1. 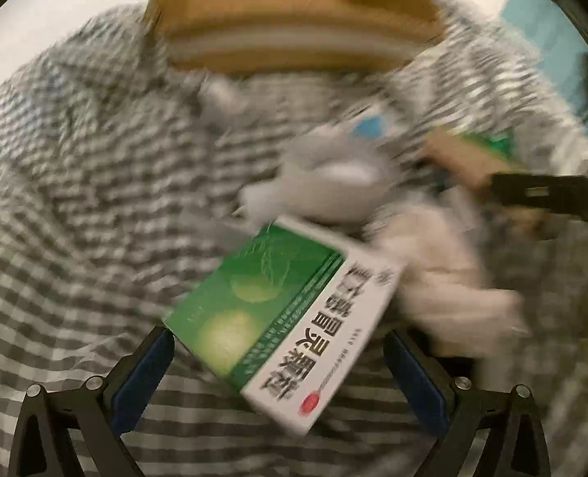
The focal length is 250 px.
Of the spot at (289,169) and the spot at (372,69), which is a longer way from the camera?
The spot at (372,69)
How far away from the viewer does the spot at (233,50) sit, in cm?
About 18.0 cm
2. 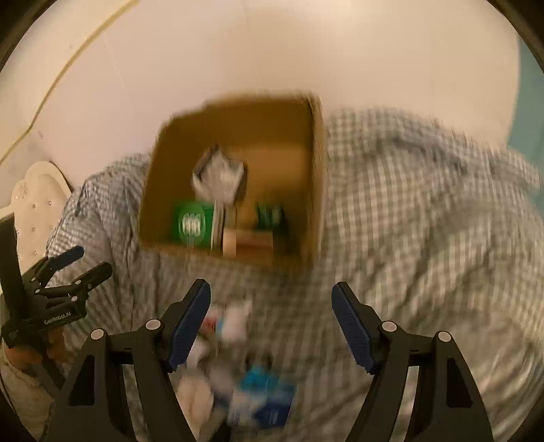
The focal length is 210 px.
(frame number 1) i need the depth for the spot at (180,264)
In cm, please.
About 17.0 cm
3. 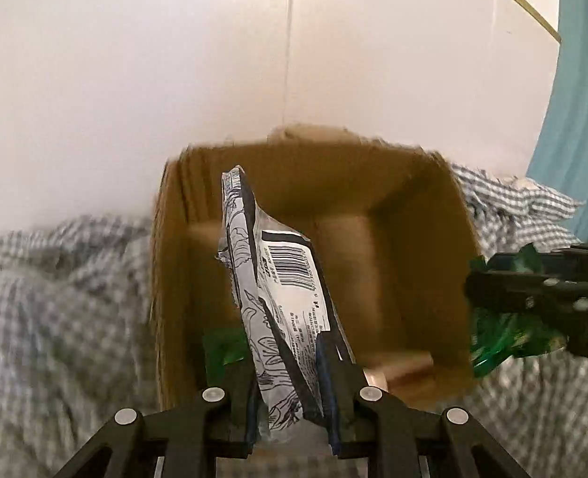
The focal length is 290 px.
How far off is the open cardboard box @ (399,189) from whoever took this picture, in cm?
About 31.6 cm
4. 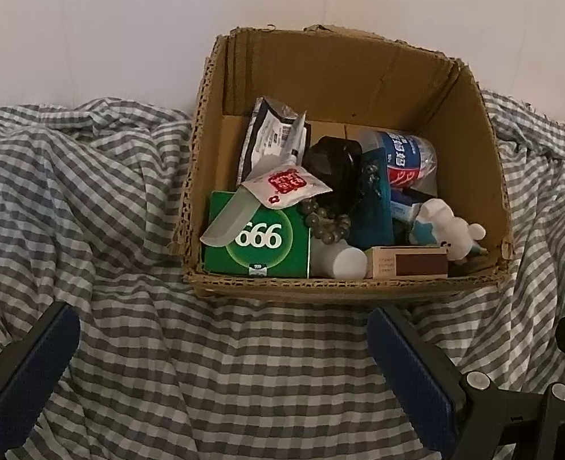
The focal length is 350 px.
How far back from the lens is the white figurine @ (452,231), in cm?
About 29.4 cm
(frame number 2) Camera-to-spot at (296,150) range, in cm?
About 35.4 cm
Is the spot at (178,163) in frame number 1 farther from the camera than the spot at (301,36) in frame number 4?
No
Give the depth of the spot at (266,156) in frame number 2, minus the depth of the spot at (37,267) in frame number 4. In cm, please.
7.8 cm
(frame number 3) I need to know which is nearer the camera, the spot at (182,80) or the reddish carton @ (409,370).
The reddish carton @ (409,370)
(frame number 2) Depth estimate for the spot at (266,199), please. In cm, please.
About 34.4 cm
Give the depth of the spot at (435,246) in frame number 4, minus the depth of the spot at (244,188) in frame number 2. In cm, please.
-6.5 cm
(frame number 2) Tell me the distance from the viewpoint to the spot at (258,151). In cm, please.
About 36.9 cm
